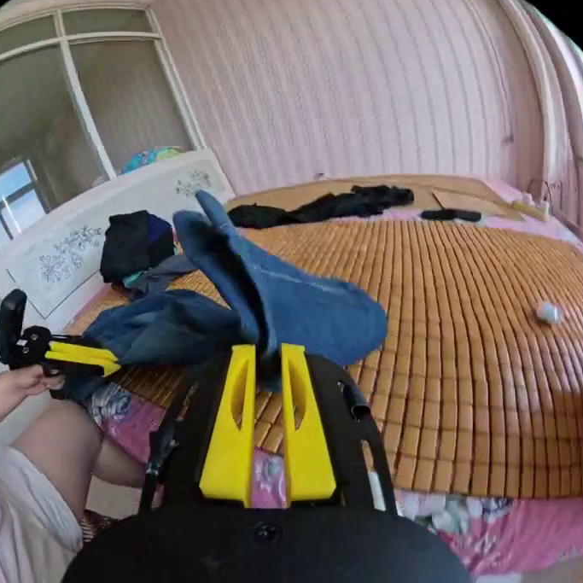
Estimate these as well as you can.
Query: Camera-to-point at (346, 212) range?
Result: approximately 90.7 centimeters
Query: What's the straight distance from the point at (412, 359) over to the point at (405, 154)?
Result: approximately 164.4 centimeters
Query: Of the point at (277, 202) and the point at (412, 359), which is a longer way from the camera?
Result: the point at (277, 202)
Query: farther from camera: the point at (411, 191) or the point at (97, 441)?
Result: the point at (411, 191)
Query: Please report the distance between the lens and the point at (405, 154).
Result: approximately 143.7 centimeters
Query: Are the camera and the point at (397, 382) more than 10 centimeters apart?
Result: yep
